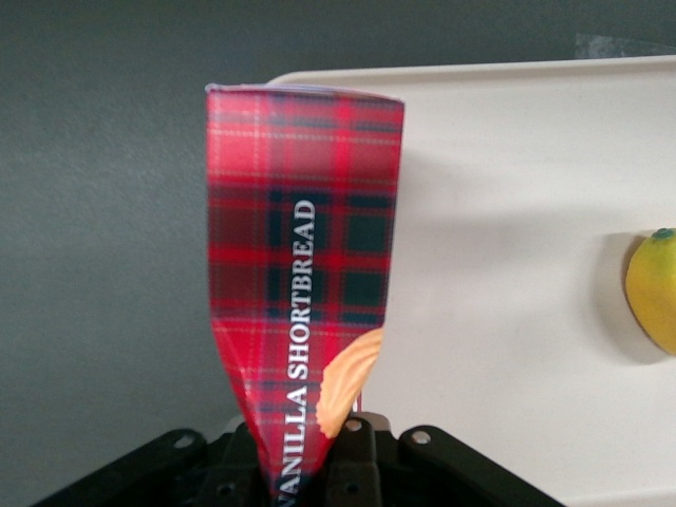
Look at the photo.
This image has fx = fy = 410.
Query: From the camera, how far is the tray at pixel x=528, y=148 in mm?
Result: 218 millimetres
Query: Between the surface at x=598, y=470 and the red cookie box at pixel x=301, y=286, which is nearer the lens?
Result: the red cookie box at pixel x=301, y=286
Query: which of the surface at x=279, y=325 and the surface at x=537, y=149 does the camera see from farther away
Result: the surface at x=537, y=149
